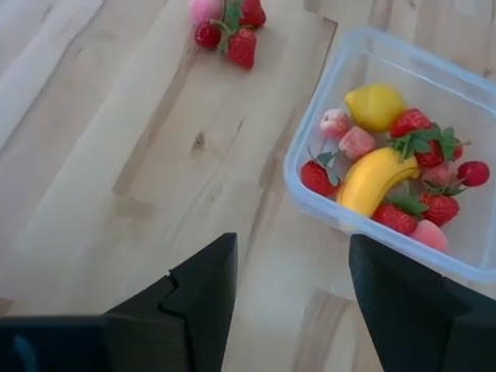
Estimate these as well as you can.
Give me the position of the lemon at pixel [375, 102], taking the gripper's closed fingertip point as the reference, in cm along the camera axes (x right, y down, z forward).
(8.7, -9.4, 18.1)
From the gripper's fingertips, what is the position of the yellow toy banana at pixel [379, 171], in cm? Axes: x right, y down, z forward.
(8.3, -3.4, 16.1)
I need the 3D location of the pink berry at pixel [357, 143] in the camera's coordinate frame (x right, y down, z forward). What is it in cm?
(8.0, -4.0, 28.8)
